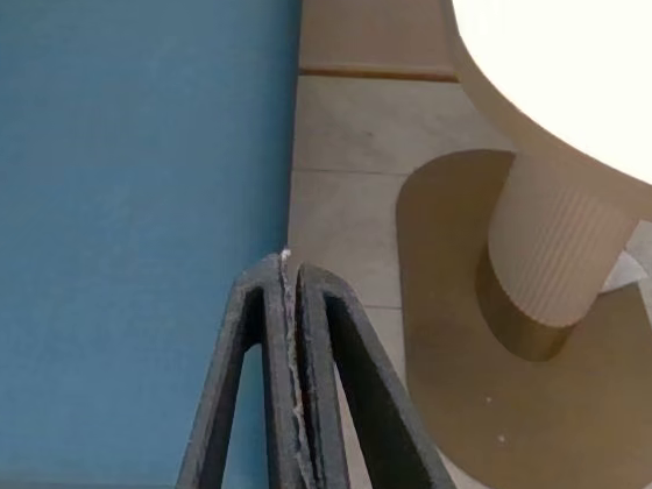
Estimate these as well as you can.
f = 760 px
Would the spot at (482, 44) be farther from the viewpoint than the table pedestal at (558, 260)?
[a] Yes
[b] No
b

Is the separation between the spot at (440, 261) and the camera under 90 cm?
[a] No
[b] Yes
a

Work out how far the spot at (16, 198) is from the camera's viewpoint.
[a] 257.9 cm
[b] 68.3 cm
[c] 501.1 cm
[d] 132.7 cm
b

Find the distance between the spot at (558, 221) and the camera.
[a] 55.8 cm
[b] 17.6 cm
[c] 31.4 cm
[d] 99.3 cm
d

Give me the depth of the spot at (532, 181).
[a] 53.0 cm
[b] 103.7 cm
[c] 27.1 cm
b

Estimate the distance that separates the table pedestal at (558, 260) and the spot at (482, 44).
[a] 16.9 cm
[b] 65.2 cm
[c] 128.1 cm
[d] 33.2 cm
b

